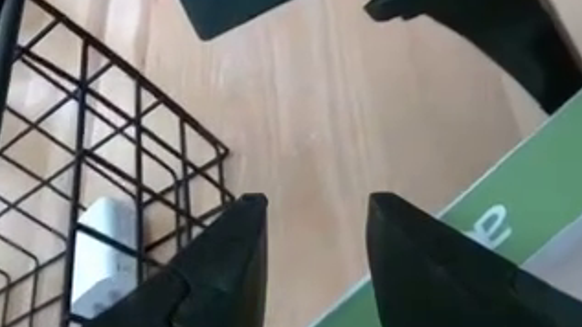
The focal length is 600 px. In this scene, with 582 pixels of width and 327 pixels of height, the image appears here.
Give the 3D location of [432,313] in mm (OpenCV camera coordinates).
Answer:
(18, 19, 78)

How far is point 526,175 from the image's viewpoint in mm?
116

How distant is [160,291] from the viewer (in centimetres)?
6.9

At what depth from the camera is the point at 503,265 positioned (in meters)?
0.08

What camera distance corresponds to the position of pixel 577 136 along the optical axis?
4.44 inches

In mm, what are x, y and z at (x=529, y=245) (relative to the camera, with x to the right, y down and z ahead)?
(43, 15, 111)

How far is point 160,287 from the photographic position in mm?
70

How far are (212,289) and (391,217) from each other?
3.6cm

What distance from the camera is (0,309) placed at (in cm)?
28.2

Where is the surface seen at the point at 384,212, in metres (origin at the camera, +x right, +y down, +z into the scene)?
(0.015, 0.008, 0.097)

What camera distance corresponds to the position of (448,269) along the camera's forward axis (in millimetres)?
76

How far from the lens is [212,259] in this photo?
77 millimetres

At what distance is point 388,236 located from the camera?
0.310 ft
